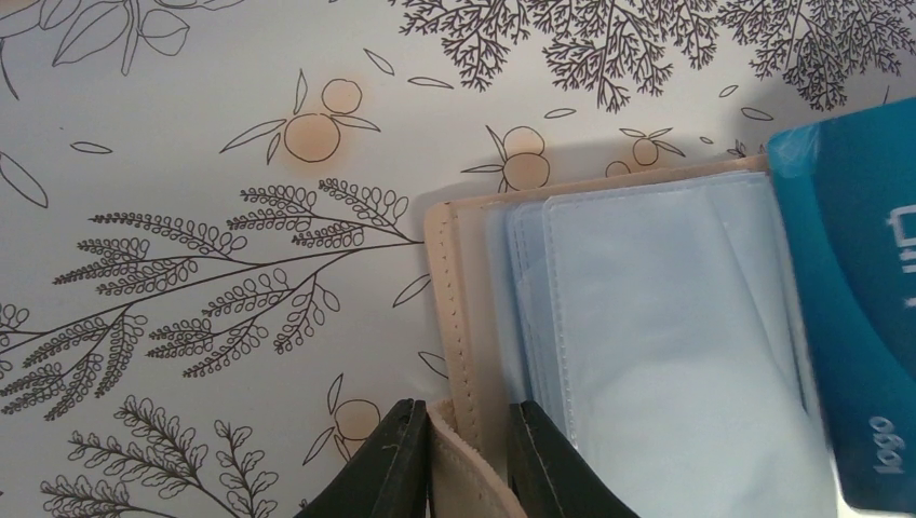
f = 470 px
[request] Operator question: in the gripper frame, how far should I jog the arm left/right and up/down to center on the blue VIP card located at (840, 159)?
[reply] 0.074 metres right; 0.050 metres up.
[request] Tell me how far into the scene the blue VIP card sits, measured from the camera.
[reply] Around 0.092 metres.
